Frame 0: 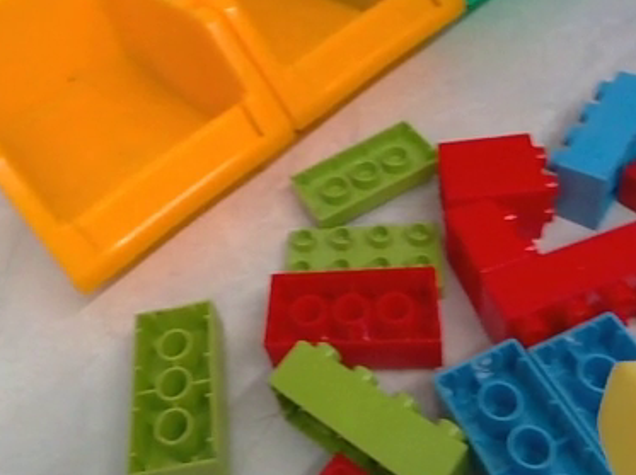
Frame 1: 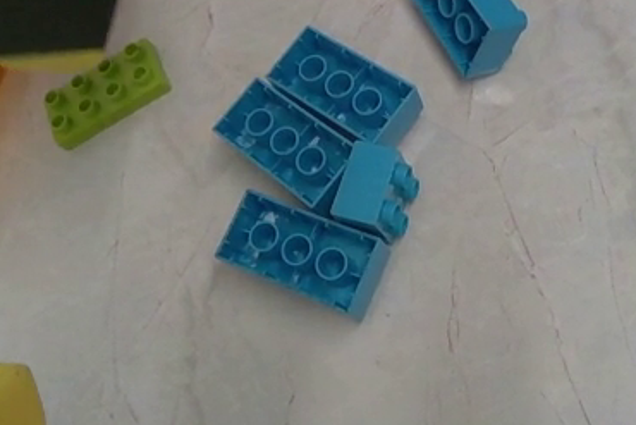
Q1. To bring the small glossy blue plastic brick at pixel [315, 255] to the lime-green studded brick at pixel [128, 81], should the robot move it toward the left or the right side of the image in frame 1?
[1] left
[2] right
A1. [1]

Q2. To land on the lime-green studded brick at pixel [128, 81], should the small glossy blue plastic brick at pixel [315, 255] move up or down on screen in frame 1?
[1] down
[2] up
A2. [2]

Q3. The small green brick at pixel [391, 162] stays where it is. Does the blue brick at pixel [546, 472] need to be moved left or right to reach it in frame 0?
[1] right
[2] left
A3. [2]

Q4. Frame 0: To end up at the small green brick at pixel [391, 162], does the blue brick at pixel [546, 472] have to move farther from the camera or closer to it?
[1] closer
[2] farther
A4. [2]

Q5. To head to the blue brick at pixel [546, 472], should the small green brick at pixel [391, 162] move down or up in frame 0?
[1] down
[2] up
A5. [1]

